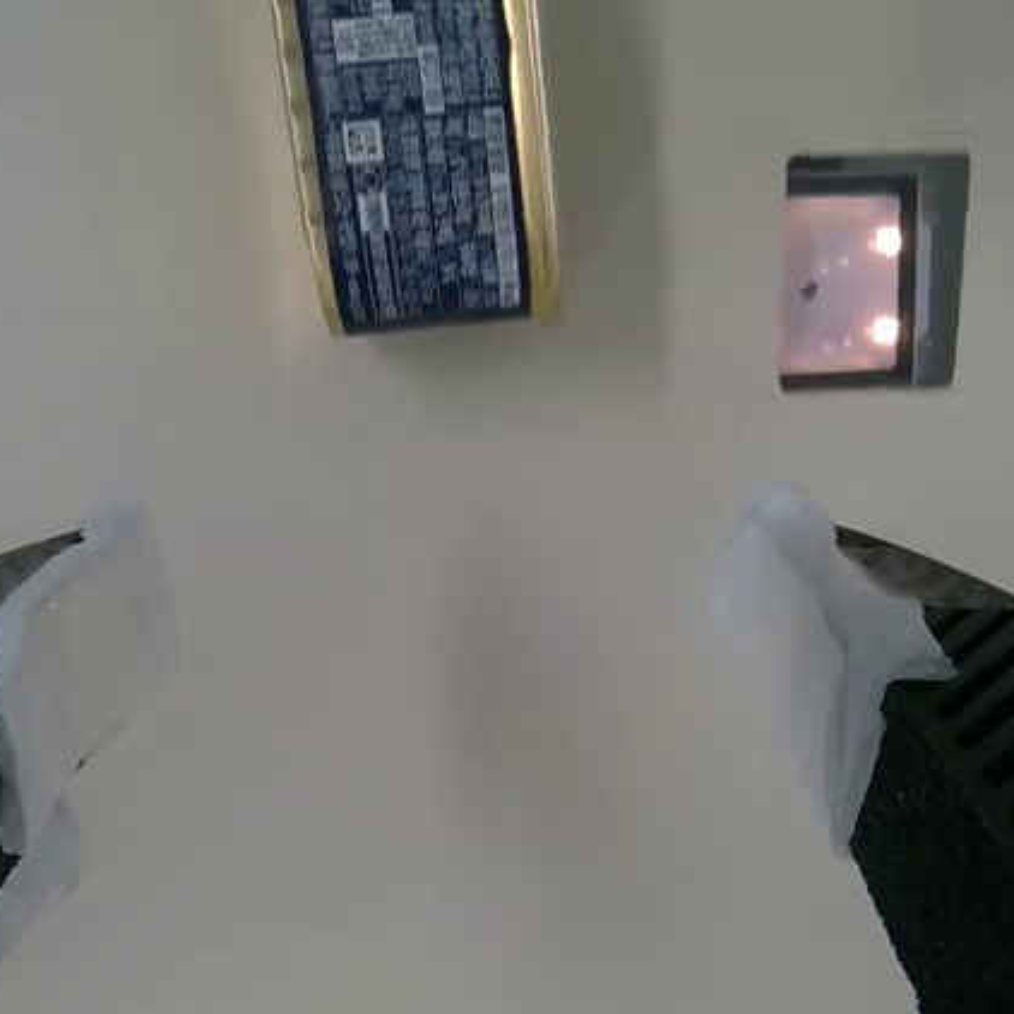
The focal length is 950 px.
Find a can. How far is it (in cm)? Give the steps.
Location: (421, 150)
Endpoints: (295, 160), (546, 137)
Apparent size = sqrt((546 - 295)**2 + (160 - 137)**2) = 252 px
True size ~ 4.8 cm
Depth = focal length * true size / apparent size = 950 * 4.8 / 252 = 18.1 cm
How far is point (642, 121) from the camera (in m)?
0.235
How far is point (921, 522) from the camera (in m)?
0.271
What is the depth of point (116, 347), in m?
0.230
